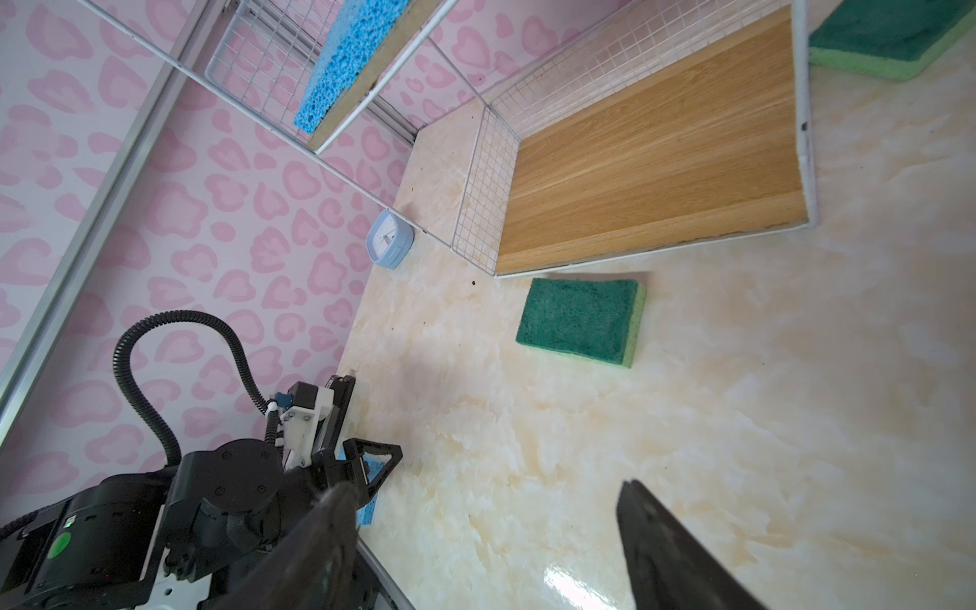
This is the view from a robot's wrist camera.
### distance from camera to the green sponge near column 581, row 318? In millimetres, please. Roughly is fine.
316

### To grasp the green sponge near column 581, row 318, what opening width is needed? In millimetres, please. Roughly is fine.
66

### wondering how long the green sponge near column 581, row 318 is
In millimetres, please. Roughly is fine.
116

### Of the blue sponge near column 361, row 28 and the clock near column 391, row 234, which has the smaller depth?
blue sponge

